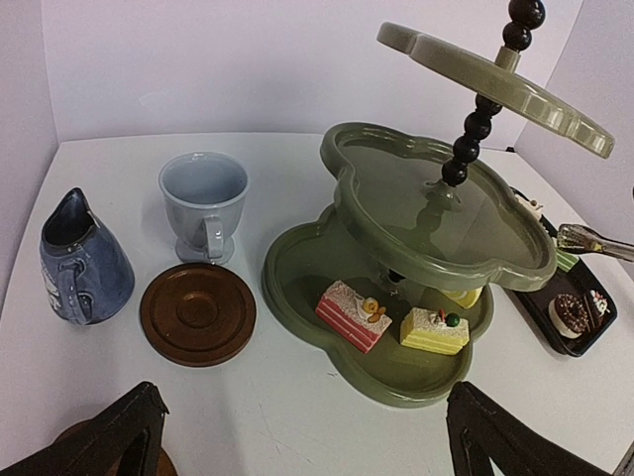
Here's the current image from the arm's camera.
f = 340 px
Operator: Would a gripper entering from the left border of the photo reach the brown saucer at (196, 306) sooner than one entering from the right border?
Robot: yes
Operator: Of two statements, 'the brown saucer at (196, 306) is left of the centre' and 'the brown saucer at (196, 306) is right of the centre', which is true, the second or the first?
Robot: the first
